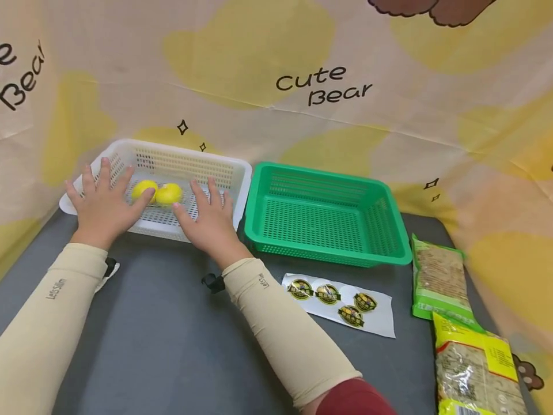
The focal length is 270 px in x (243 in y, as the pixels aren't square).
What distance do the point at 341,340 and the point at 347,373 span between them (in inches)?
8.34

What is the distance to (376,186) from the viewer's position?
720mm

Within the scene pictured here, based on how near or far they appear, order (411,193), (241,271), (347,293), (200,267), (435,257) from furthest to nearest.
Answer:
(411,193)
(435,257)
(347,293)
(200,267)
(241,271)

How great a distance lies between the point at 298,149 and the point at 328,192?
6.45 inches

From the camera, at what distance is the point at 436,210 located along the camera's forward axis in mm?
818

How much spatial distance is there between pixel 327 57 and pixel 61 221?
0.681 metres

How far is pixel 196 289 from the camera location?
501 millimetres

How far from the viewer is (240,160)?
683mm

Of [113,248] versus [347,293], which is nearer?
[113,248]

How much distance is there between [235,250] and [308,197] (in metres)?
0.386

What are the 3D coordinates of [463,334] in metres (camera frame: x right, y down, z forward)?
(0.354, 0.268, 0.547)

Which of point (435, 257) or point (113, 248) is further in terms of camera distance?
point (435, 257)

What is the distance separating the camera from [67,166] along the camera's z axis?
1.838ft

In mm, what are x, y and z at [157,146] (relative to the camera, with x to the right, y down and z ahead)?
(-295, -168, 655)

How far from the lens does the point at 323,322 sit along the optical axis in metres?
0.553

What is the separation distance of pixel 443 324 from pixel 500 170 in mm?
399

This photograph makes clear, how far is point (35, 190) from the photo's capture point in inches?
19.43

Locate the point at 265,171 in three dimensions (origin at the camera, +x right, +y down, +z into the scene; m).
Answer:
(-0.027, -0.099, 0.678)

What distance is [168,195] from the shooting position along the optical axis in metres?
0.635

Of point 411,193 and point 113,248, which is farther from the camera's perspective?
point 411,193

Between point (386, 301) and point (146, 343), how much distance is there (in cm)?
48.1

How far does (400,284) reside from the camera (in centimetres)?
65.0

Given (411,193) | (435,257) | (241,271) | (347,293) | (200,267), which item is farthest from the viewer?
(411,193)
